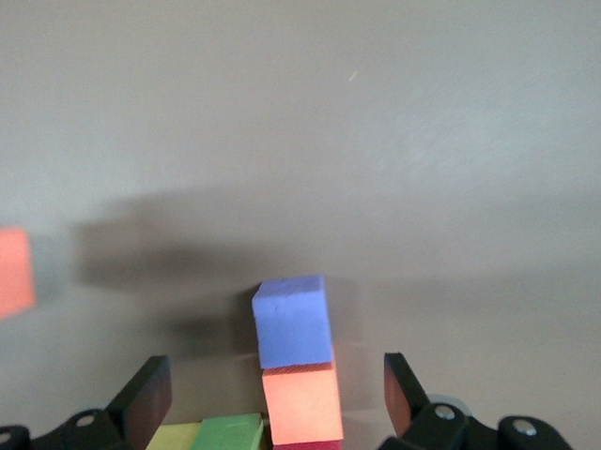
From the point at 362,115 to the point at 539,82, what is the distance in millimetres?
160

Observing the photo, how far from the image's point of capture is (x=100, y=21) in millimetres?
337

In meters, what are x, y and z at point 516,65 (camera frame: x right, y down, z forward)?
(0.192, -0.145, 0.323)

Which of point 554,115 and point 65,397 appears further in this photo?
point 65,397

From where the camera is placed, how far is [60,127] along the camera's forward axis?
0.347 m

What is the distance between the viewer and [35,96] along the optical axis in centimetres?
34.6

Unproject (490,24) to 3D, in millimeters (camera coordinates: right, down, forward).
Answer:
(168, -180, 321)

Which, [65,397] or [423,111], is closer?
[423,111]

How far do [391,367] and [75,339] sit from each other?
35.4 cm

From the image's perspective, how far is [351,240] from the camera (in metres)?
0.342

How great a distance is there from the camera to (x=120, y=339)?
0.361m

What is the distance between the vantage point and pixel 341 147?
13.22 inches

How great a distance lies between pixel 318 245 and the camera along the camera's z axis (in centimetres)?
34.4

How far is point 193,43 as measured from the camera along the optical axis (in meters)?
0.335

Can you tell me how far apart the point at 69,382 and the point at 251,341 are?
0.196 meters

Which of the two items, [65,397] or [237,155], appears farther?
[65,397]

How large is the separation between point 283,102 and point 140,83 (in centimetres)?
13.7

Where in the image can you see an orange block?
(300,403)
